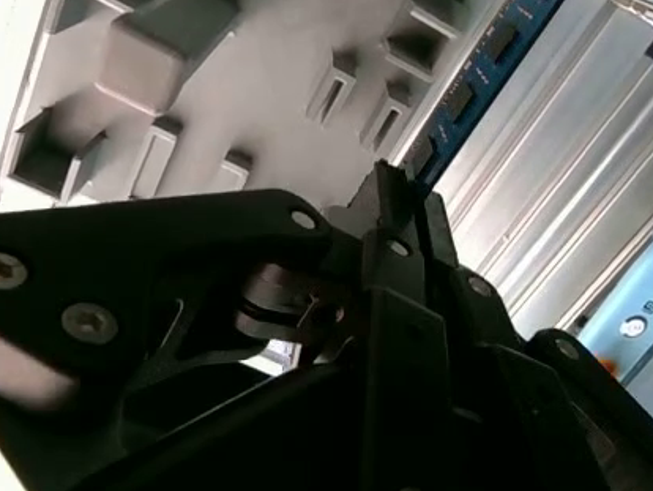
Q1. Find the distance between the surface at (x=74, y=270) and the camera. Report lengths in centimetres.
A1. 8.3 centimetres

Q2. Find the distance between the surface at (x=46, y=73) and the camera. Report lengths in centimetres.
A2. 37.4 centimetres

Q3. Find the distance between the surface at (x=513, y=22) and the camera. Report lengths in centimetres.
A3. 15.1 centimetres

